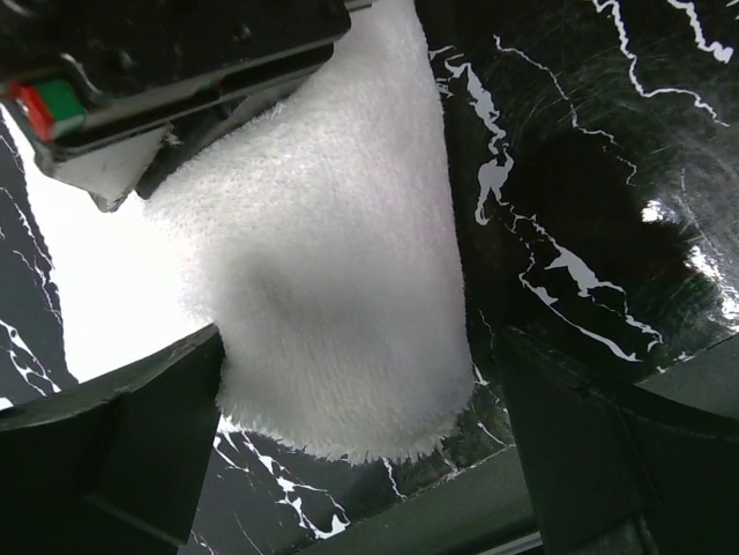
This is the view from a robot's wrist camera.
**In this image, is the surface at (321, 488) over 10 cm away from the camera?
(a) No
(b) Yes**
(b)

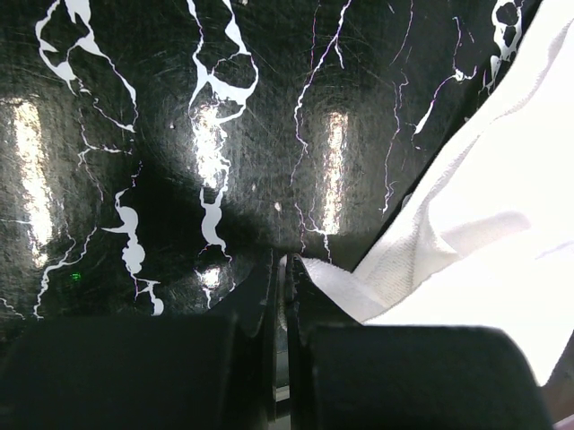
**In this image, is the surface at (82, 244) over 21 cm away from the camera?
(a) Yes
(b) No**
(b)

